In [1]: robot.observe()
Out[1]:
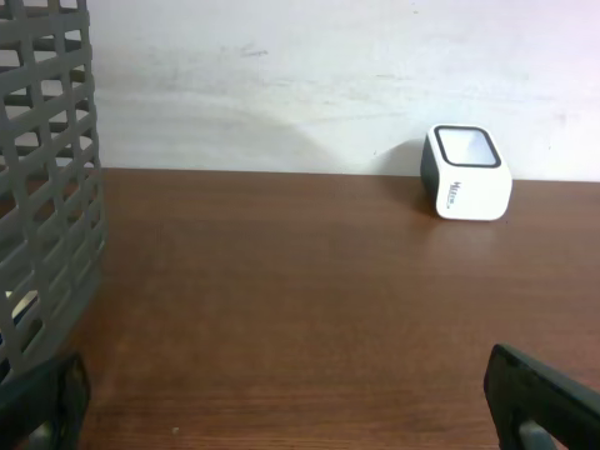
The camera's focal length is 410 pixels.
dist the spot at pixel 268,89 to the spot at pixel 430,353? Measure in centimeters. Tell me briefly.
Close to 41.7cm.
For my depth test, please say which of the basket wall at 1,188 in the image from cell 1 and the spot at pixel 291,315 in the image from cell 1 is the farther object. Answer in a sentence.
The spot at pixel 291,315 in the image from cell 1 is further.
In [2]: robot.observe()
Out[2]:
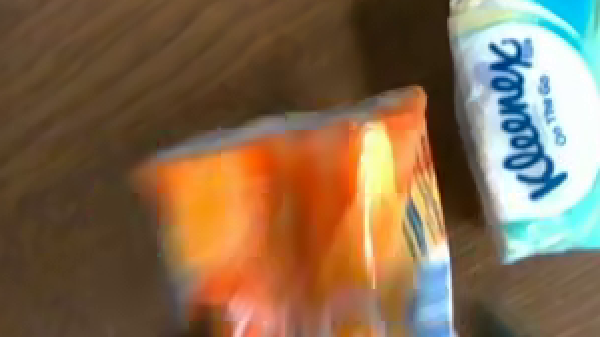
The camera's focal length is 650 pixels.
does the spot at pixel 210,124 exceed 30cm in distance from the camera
No
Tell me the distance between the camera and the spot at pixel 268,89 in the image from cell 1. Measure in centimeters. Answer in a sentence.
The spot at pixel 268,89 in the image from cell 1 sits about 58.0cm away.
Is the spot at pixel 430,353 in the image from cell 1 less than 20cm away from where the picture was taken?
No
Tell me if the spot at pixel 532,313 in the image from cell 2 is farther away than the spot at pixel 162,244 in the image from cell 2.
No
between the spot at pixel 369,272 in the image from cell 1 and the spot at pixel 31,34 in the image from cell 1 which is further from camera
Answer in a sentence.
I'd go with the spot at pixel 369,272 in the image from cell 1.
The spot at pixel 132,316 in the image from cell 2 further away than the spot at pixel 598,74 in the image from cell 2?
Yes
